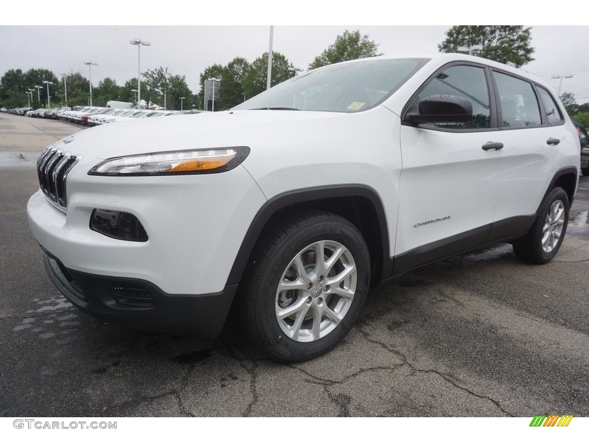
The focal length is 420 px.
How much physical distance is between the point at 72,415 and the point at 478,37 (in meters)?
35.9

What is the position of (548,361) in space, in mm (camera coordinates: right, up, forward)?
(1409, -777, 2357)

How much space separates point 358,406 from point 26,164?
10025 mm

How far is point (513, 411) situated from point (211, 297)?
4.74 feet

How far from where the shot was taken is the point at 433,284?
3457mm

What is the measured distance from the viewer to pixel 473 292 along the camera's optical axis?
3309 mm

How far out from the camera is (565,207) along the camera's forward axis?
4125 mm

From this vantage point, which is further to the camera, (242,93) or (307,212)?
(242,93)

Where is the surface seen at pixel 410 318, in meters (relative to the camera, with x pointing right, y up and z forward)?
(0.77, -0.64, 2.81)

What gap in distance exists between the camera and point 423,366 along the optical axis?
2.24 meters

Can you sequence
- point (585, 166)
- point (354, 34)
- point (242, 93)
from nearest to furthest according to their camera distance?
1. point (585, 166)
2. point (354, 34)
3. point (242, 93)

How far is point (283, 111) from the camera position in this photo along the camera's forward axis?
2.49m

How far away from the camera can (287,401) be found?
75.5 inches

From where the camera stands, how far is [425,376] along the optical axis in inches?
85.0

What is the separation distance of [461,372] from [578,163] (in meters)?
2.96

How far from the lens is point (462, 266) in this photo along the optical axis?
3.98 metres

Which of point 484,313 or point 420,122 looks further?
point 484,313

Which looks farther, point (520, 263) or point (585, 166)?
point (585, 166)

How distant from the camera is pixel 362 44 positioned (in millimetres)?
34125

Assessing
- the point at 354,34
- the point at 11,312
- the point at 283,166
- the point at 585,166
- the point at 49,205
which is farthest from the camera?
the point at 354,34

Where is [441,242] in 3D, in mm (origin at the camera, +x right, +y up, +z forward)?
(951, -140, 2748)

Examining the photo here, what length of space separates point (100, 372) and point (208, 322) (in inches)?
26.1

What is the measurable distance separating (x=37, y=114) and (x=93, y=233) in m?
62.9
